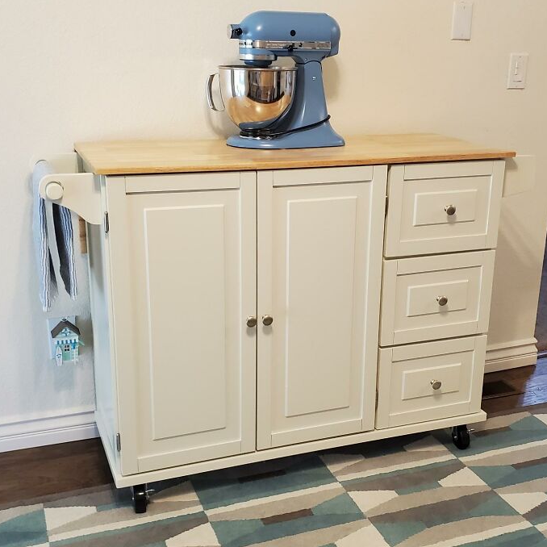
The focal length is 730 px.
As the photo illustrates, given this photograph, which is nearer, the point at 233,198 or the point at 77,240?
the point at 233,198

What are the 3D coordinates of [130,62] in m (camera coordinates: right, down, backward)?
(-0.38, -0.56, -1.95)

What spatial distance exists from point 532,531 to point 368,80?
1.33 m

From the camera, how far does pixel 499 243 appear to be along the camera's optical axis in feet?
8.33

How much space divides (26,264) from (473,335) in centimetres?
124

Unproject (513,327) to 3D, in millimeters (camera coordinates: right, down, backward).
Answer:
(871, 195, -2658)

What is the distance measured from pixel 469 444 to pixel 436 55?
118 cm

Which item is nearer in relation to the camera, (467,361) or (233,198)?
(233,198)

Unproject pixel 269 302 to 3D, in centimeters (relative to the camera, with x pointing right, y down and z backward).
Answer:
(-1, 7, -179)

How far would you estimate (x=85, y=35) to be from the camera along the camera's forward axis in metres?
1.89

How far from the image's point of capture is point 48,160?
6.20 feet

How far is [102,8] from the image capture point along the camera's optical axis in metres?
1.89

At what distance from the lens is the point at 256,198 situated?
1700 millimetres

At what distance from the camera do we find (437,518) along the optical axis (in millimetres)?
1806

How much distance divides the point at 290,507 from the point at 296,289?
0.55 m

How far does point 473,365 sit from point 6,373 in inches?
51.7

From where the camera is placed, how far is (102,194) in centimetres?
161

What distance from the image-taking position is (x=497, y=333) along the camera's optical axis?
264cm

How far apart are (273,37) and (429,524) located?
1.26 meters

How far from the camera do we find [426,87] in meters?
2.28

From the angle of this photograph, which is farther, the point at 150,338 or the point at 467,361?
the point at 467,361
